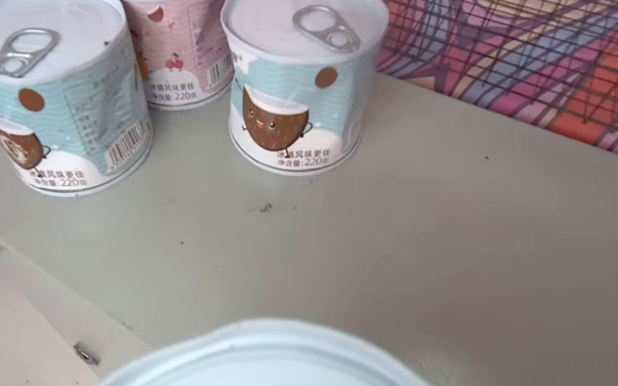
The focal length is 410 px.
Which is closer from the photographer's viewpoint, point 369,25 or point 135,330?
point 135,330

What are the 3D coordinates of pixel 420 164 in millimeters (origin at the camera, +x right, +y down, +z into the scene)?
(57, -13, 232)

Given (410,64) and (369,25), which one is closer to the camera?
(369,25)

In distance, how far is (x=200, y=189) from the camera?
8.12 inches

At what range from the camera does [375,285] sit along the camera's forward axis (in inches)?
7.15

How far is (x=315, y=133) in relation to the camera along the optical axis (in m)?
0.204

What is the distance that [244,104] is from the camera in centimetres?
20.1

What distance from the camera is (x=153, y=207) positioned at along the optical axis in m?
0.197

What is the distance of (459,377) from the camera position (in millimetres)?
161

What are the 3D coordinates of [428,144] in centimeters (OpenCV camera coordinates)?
(6.4, -2.4, 24.1)

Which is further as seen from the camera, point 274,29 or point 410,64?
point 410,64

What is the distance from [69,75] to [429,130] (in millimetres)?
187

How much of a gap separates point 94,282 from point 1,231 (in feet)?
0.188

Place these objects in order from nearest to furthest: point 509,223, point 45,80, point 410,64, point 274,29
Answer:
point 45,80 → point 274,29 → point 509,223 → point 410,64

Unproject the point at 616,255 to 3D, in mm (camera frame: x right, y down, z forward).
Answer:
(136, 27, 204)

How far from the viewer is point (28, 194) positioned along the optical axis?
0.194 m

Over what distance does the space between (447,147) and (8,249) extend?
22.9cm

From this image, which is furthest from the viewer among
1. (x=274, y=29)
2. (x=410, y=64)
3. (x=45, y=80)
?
(x=410, y=64)

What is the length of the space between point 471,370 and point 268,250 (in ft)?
0.302

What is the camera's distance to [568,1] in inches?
15.08

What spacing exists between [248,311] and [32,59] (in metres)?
0.131

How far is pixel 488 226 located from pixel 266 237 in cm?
10.5

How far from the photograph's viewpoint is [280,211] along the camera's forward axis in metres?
0.203
